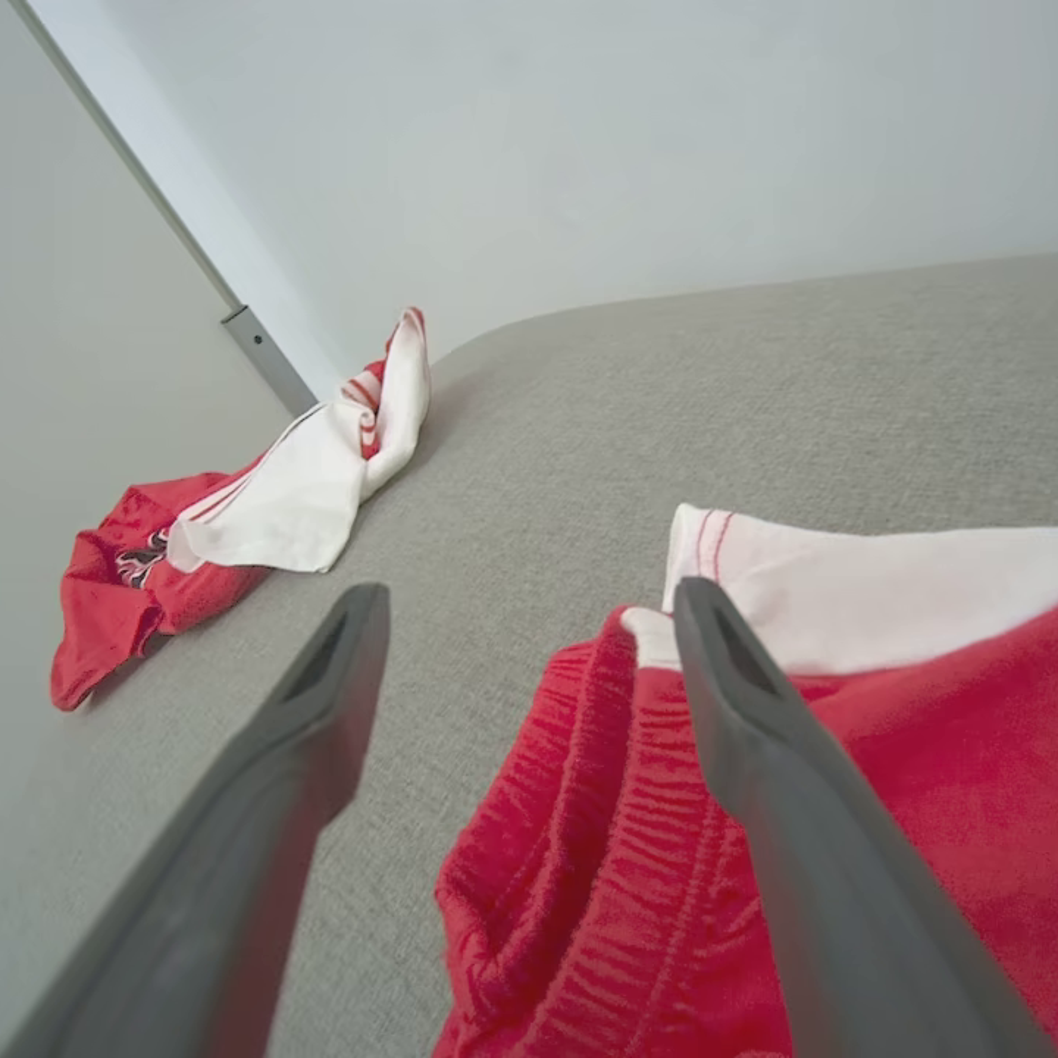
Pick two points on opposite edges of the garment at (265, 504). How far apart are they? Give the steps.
True size: about 24.1 cm
Endpoints: (63, 633), (427, 401)
Size in the image = sqrt((427 - 63)^2 + (633 - 401)^2) = 432 px
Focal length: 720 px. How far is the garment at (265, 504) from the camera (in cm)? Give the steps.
Distance = focal length * true size / size in the image = 720 * 24.1 / 432 = 40.2 cm
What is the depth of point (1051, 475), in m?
0.189
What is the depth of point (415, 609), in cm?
28.5
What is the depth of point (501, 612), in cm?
25.5
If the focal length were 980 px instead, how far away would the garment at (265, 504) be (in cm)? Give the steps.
Distance = focal length * true size / size in the image = 980 * 24.1 / 432 = 54.7 cm
